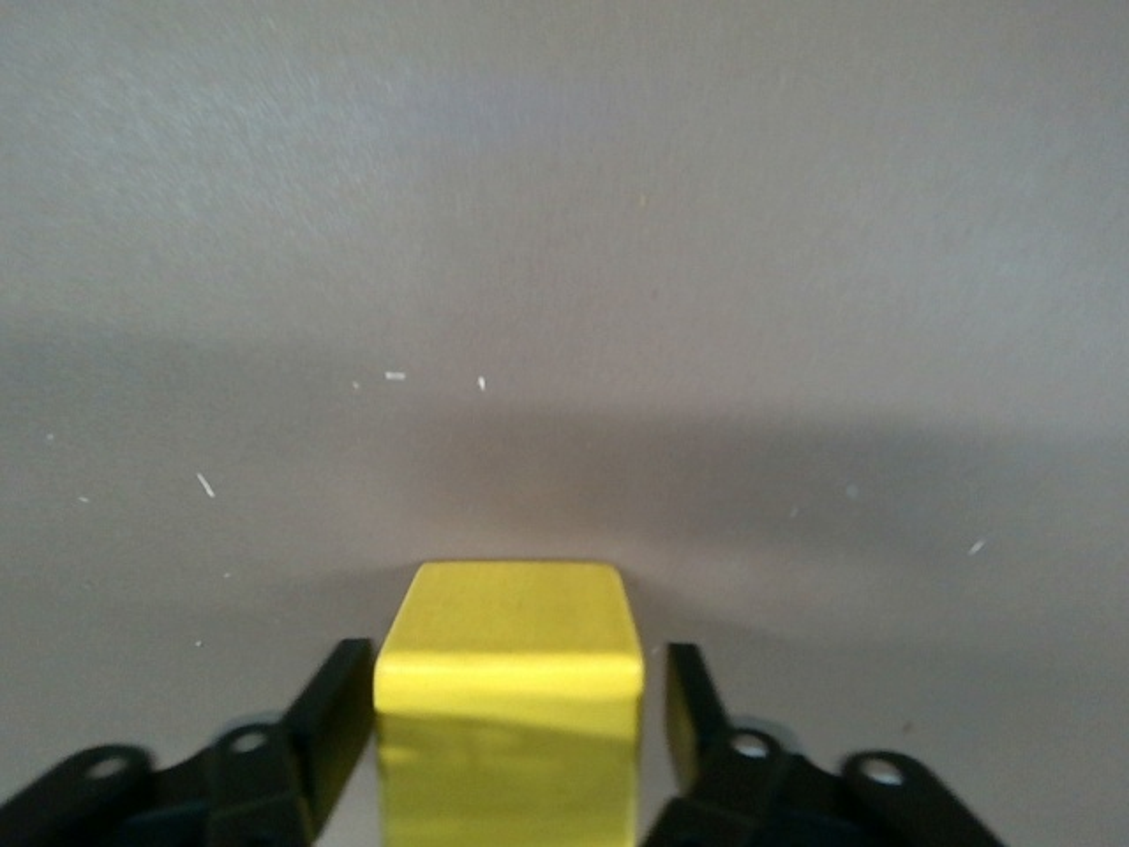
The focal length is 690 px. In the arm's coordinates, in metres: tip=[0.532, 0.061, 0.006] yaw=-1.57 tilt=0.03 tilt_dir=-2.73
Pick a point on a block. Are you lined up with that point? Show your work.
Block: pixel (508, 697)
Where the gripper would land: (524, 674)
Error right in the picture ≈ 0.000 m
Error up in the picture ≈ 0.016 m, ignoring height (the point only appears below the landing spot because of the viewpoint)
Picture right, in the arm's axes = (cos(yaw), sin(yaw)) = (cos(-1.57), sin(-1.57)) = (0.001, -1.000)
Picture up, in the arm's axes = (-sin(yaw), cos(yaw)) = (1.000, 0.001)
Move = error right × picture right + error up × picture up = 0.000 × (0.001, -1.000) + 0.016 × (1.000, 0.001) = (0.016, 0.000) m
Target = tip + move = (0.532, 0.061) + (0.016, 0.000) = (0.548, 0.061) m
Distance to move = √(0.016² + 0.000²) = 0.016 m
Lined up (within 0.02 m)? 0.016 < 0.02, so yes
